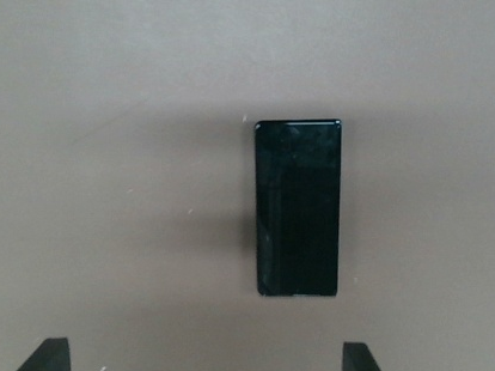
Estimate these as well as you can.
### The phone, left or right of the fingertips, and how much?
Right by 61 mm.

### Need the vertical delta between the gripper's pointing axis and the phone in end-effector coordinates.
Up by 14 mm.

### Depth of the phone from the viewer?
385 mm.

